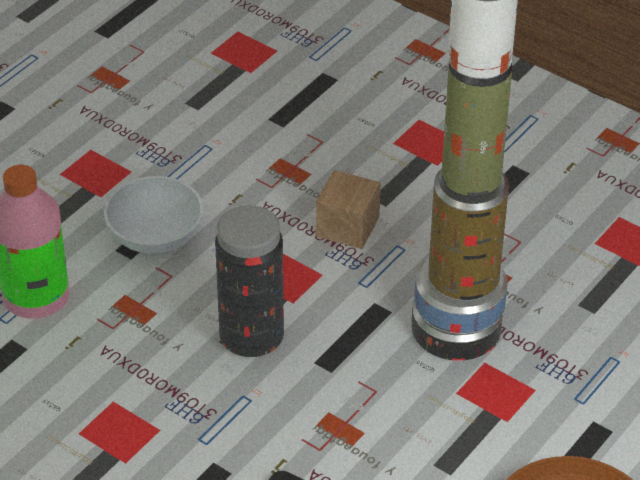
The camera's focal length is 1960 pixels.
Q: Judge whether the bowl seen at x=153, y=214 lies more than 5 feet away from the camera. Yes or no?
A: Yes.
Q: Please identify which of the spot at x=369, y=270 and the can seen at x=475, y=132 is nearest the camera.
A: From the camera's viewpoint, the closer of the spot at x=369, y=270 and the can seen at x=475, y=132 is the can seen at x=475, y=132.
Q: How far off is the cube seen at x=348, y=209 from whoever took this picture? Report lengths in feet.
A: From the lens, the cube seen at x=348, y=209 is about 6.3 feet away.
